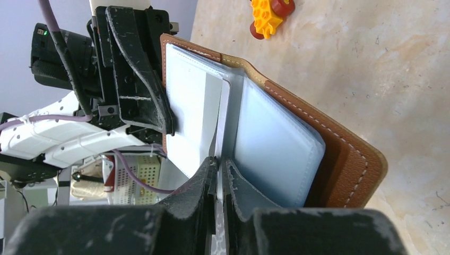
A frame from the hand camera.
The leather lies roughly 8.7 cm from the fingertips.
